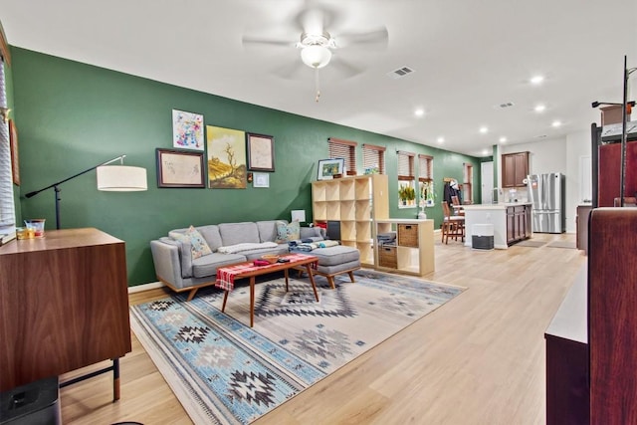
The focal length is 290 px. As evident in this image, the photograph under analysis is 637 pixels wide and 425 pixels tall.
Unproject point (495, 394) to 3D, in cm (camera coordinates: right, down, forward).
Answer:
(100, 104, 168)

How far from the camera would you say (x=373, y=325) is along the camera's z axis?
8.57 feet

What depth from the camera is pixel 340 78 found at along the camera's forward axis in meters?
3.98

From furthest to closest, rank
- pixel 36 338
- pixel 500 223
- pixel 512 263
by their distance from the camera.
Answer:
pixel 500 223 > pixel 512 263 > pixel 36 338

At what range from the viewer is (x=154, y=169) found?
13.1 feet

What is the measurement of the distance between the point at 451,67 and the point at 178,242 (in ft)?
13.2

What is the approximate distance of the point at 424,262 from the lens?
4.28 meters

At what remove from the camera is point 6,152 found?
2.08 m

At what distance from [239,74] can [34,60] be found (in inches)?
84.7

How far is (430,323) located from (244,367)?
163 centimetres

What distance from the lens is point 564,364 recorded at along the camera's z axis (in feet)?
2.66

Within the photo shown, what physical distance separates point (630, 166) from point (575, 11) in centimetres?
158

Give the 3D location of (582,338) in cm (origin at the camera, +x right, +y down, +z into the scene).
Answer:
(69, 33, 77)

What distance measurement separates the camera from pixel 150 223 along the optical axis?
398 cm

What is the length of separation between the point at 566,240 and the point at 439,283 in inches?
208

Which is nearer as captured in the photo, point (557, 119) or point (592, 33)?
point (592, 33)

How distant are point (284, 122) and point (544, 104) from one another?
15.5 ft

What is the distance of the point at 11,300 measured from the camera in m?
1.34

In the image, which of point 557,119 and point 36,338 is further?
point 557,119

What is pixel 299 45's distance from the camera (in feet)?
9.18

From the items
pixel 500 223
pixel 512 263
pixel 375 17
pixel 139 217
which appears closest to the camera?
pixel 375 17

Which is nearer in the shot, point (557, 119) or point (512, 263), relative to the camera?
point (512, 263)

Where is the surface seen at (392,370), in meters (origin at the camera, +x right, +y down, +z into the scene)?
(0.49, 1.04, 1.94)
